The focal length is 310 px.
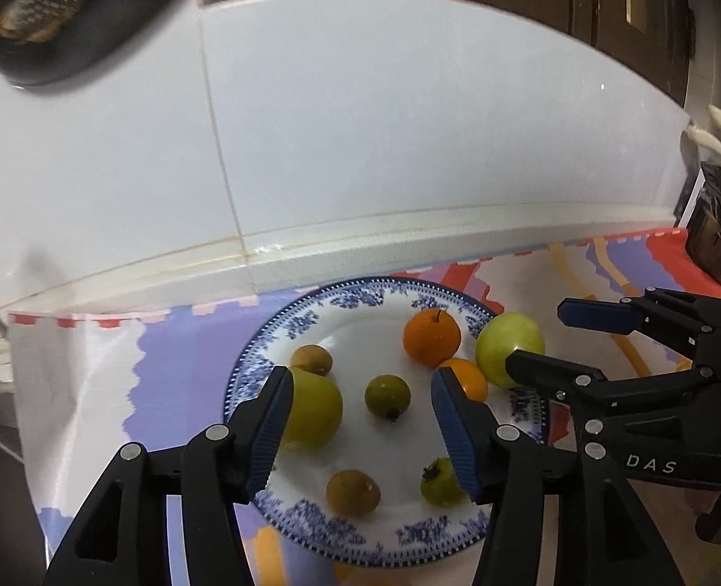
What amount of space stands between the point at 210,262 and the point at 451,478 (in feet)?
0.78

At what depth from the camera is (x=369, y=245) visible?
25.9cm

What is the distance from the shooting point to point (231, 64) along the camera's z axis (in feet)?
0.49

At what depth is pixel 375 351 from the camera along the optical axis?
8.93 inches

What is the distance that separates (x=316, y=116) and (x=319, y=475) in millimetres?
231

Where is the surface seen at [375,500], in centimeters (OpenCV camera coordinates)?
(0.8, 10.9, 13.8)

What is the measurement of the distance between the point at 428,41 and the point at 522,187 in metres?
0.17

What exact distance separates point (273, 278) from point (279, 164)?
0.10 m

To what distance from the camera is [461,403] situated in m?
0.09

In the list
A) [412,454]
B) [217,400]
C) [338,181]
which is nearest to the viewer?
[412,454]

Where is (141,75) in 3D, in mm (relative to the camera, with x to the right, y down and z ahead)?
(-147, -145, 130)

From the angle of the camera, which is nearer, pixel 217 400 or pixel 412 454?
pixel 412 454

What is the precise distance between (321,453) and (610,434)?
0.16 meters

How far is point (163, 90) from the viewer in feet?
0.47

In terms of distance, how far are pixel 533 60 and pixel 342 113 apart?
172mm

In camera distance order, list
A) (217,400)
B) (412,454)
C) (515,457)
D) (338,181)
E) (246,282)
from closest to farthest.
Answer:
(515,457)
(412,454)
(217,400)
(338,181)
(246,282)

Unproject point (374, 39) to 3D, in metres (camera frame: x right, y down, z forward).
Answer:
(0.009, -0.169, 0.157)

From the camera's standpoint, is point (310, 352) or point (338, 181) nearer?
point (310, 352)

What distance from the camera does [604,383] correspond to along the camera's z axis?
96mm

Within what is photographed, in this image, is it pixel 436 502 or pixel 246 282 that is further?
pixel 246 282

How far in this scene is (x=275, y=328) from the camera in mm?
234

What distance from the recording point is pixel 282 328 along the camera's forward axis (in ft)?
0.77

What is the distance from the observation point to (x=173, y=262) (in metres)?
0.24
